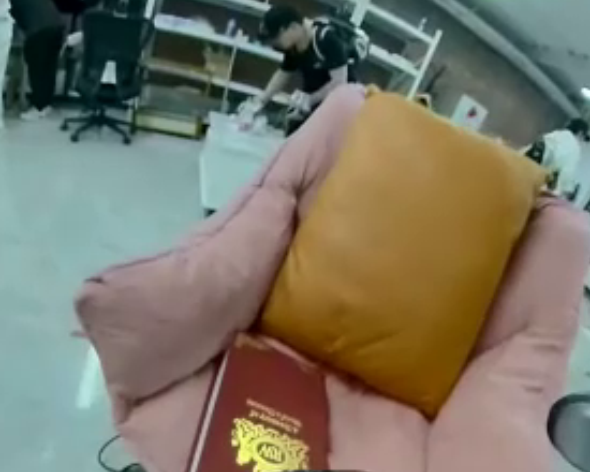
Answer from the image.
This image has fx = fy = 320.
Taking 23 cm as the threshold, is the spot at (404, 297) beyond it from the camera?
Yes.
What's the depth of the spot at (492, 322) in this frame, in cm?
50.8 cm.
Tell me the distance between the camera and the spot at (101, 170). (in cm)
197.4 cm.
